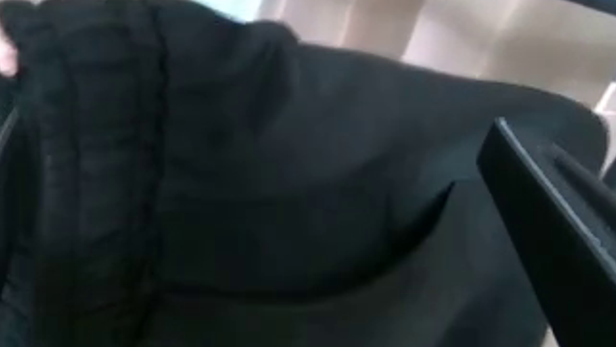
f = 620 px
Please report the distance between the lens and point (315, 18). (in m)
Roughly 0.714 m.

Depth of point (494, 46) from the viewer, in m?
The camera is 0.683 m from point (494, 46).

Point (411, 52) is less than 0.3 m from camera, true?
No

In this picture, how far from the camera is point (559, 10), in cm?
65.3 cm or so.

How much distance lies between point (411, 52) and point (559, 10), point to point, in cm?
14.7 cm or so.

